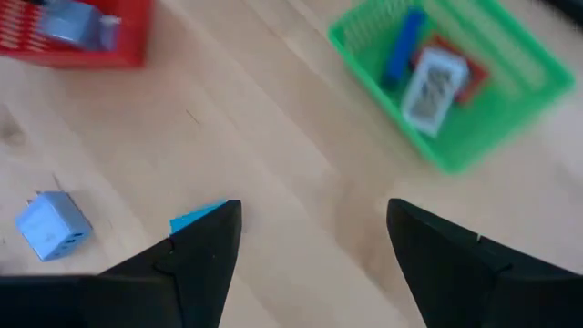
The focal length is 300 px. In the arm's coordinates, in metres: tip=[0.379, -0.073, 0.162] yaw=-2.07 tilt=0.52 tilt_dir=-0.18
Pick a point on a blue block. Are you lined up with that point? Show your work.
Blue block: pixel (53, 226)
Where the gripper would land: (334, 206)
Gap right in the image: about -0.276 m
Gap up in the image: about -0.021 m
Image right, in the arm's axes = (cos(yaw), sin(yaw)) = (cos(-2.07), sin(-2.07)) = (-0.479, -0.878)
Image up, in the arm's axes = (-sin(yaw), cos(yaw)) = (0.878, -0.479)
Move = gap right * image right + gap up * image up = -0.276 * (-0.479, -0.878) + (-0.021) * (0.878, -0.479) = (0.114, 0.252) m
New position = tip + move = (0.379, -0.073) + (0.114, 0.252) = (0.493, 0.179) m
Length of the move = sqrt(0.114^2 + 0.252^2) = 0.277 m
Lined up (within 0.02 m)? 0.277 >= 0.02, so no
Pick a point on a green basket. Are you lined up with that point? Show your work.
Green basket: pixel (529, 80)
Where the gripper would land: (334, 206)
Gap right in the image: about 0.157 m
Gap up in the image: about 0.099 m
Image right, in the arm's axes = (cos(yaw), sin(yaw)) = (cos(-2.07), sin(-2.07)) = (-0.479, -0.878)
Image up, in the arm's axes = (-sin(yaw), cos(yaw)) = (0.878, -0.479)
Move = gap right * image right + gap up * image up = 0.157 * (-0.479, -0.878) + 0.099 * (0.878, -0.479) = (0.012, -0.185) m
New position = tip + move = (0.379, -0.073) + (0.012, -0.185) = (0.391, -0.258) m
Length of the move = sqrt(0.012^2 + (-0.185)^2) = 0.185 m
Lined up (within 0.02 m)? 0.185 >= 0.02, so no
